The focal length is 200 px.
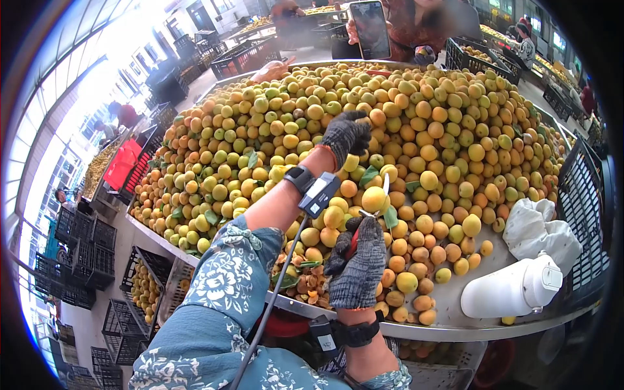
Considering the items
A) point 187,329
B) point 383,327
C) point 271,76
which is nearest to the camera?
point 187,329

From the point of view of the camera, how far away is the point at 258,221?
0.29 m

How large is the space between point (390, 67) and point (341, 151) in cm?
78.4

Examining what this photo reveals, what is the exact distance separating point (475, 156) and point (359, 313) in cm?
48.9

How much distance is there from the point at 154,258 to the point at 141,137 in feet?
2.75

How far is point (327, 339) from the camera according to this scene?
24.2 cm

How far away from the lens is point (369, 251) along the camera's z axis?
24.4 centimetres

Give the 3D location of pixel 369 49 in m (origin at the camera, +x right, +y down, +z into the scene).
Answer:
(0.144, -0.386, 0.360)

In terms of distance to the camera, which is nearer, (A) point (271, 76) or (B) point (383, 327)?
(B) point (383, 327)

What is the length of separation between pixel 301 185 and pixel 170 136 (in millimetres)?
679

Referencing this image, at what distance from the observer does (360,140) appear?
1.263ft

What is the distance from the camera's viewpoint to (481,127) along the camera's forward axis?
370 millimetres

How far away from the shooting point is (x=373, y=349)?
0.22m

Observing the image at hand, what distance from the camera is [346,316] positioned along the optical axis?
241mm

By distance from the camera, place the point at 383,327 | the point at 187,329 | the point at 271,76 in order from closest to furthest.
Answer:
the point at 187,329
the point at 383,327
the point at 271,76

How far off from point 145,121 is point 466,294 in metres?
2.93

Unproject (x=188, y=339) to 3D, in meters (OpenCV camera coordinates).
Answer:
(-0.105, 0.115, 0.120)

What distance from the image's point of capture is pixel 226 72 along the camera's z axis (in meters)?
1.22

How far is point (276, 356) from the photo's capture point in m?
0.26

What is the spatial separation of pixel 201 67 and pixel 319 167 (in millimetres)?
4184

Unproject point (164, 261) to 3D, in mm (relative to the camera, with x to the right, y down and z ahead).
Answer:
(-908, 334, 962)
